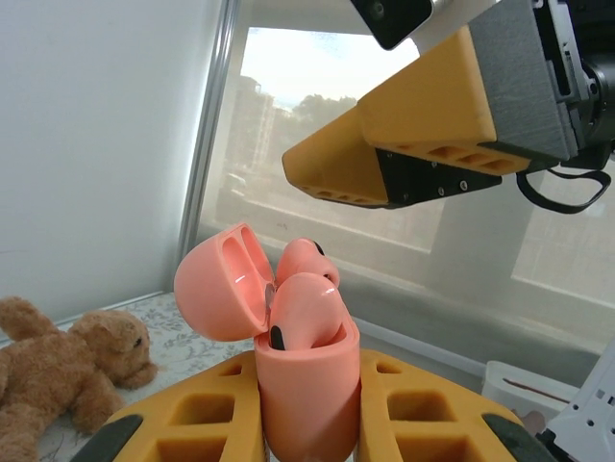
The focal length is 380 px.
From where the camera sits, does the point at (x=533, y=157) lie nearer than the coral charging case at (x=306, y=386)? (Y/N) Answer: N
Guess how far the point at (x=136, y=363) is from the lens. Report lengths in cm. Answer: 55.1 cm
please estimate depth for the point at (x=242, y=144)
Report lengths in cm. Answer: 91.3 cm
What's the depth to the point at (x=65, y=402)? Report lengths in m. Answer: 0.445 m
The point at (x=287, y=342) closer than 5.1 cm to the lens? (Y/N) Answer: N
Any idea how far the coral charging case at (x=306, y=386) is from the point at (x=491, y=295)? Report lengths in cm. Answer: 77.9 cm
